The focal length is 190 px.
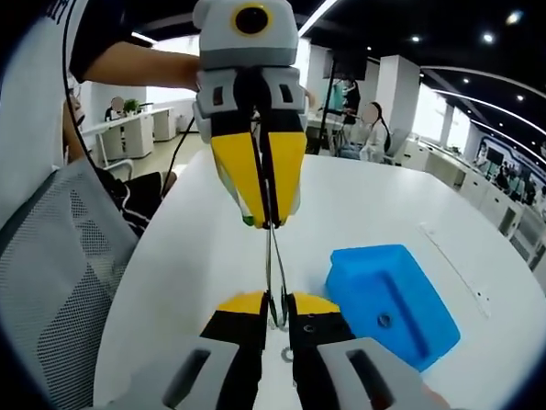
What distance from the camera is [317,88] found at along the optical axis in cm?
357.8

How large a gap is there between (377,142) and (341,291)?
213.8 centimetres

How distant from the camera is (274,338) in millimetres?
165

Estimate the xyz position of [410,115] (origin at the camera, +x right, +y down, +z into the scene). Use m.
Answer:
(2.986, -1.970, 3.120)

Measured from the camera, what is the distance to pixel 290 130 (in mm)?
101

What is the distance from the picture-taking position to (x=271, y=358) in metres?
0.145

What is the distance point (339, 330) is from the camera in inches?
2.61

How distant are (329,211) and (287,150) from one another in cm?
31.2

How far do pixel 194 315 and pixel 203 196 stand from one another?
26.0 cm

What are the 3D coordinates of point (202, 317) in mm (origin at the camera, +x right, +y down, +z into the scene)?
(-77, 121, 175)

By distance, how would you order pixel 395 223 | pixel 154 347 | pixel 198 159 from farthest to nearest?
pixel 198 159, pixel 395 223, pixel 154 347

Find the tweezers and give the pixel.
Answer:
(273, 261)

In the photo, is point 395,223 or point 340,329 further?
point 395,223

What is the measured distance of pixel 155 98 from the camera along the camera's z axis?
3.446m

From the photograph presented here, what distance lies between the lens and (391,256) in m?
0.230

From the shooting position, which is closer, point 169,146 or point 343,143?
point 343,143

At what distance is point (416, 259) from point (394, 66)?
4.367 meters

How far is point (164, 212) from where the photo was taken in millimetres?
324
